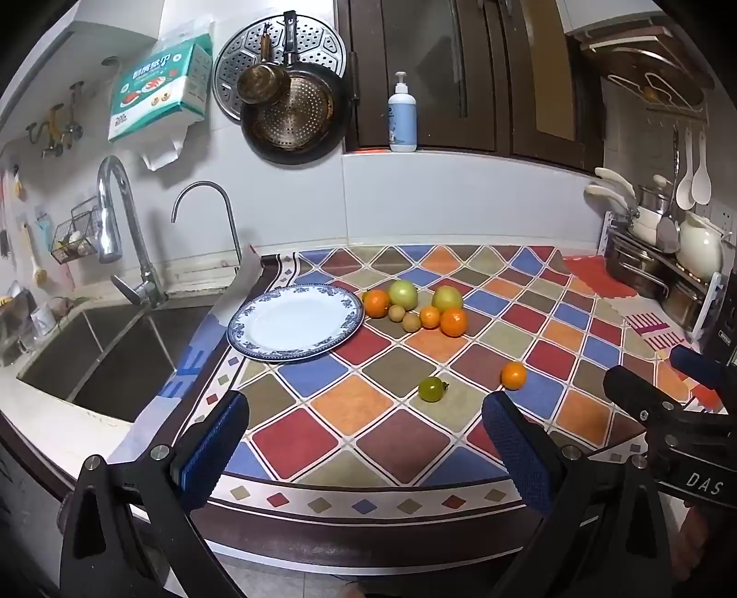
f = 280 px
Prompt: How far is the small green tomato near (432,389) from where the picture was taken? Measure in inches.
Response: About 11.4 in.

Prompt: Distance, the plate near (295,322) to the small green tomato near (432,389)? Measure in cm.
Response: I'd say 25.0 cm.

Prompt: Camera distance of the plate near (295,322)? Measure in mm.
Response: 446 mm or so.

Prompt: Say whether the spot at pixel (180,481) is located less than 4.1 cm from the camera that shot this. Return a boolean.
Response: False

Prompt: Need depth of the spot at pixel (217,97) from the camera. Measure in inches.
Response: It's roughly 16.6 in from the lens.

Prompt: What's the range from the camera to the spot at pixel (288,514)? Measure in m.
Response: 0.191 m from the camera.

